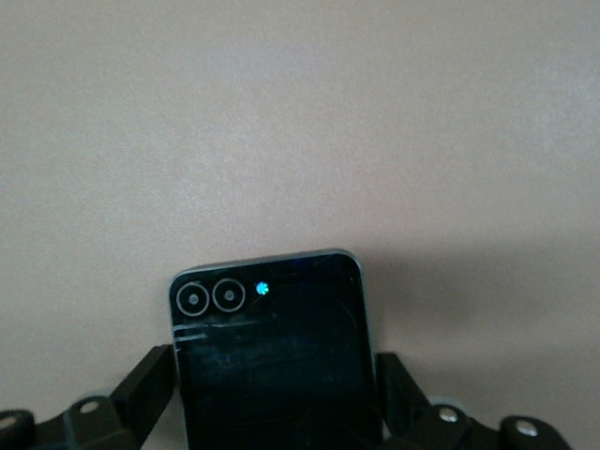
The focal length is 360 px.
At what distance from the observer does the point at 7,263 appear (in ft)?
0.493

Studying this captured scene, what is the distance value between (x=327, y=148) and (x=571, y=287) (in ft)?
0.359

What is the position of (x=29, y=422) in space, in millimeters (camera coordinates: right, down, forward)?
(-76, 55, 101)

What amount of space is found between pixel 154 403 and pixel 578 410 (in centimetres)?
16.1

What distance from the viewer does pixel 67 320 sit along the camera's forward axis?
0.149 metres

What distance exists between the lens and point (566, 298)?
0.140 m

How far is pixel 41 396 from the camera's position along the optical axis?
14.9 centimetres

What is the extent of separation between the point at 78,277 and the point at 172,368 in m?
0.054

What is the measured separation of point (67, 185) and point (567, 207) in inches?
7.93

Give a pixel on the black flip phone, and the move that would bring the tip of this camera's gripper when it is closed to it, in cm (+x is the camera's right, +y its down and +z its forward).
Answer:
[272,355], offset (0.0, -1.3, -3.3)

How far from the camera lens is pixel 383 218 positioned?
0.469 ft

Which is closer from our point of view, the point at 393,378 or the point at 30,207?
the point at 393,378

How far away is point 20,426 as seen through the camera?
0.098m

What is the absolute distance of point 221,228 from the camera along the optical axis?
14.6 centimetres

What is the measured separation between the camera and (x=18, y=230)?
0.493ft

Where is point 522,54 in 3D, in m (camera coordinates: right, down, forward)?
(0.086, -0.067, 0.141)
